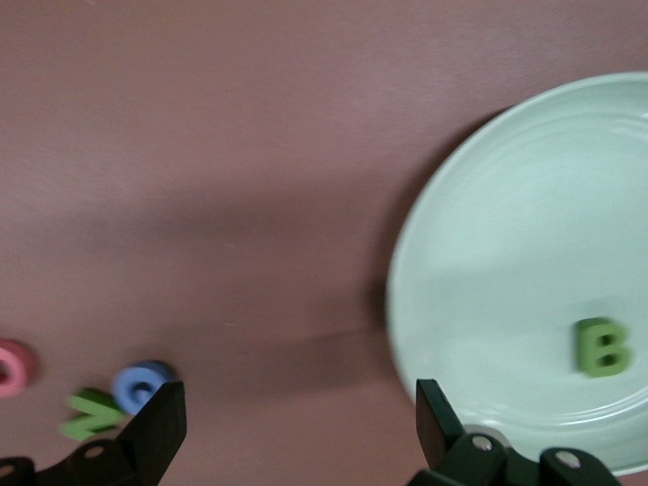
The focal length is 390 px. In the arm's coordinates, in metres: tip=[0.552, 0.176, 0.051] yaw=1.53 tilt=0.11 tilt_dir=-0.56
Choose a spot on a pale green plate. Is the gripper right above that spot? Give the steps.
Pale green plate: at (525, 263)
Where the gripper would land: (311, 331)
Error right in the picture: about 0.113 m
Error up in the picture: about 0.040 m
Picture right, in the arm's axes = (cos(yaw), sin(yaw)) = (cos(1.53), sin(1.53)) = (0.041, 0.999)
Picture up, in the arm's axes = (-sin(yaw), cos(yaw)) = (-0.999, 0.041)
Move = error right * picture right + error up * picture up = 0.113 * (0.041, 0.999) + 0.040 * (-0.999, 0.041) = (-0.035, 0.115) m
Target = tip + move = (0.552, 0.176) + (-0.035, 0.115) = (0.517, 0.291) m
Length of the move = sqrt((-0.035)^2 + 0.115^2) = 0.120 m
Lined up (within 0.02 m)? 0.120 >= 0.02, so no
